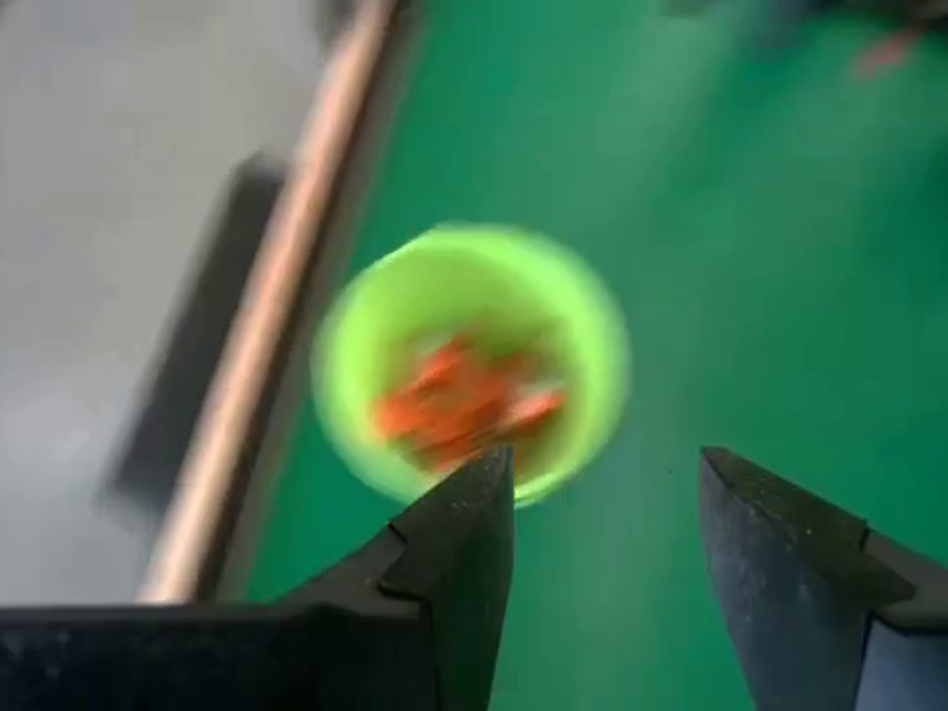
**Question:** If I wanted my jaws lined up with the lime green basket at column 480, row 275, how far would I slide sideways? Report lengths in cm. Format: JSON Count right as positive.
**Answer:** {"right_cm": -5.5}

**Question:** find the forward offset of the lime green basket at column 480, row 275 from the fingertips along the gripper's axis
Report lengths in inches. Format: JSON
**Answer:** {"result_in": 11.6}

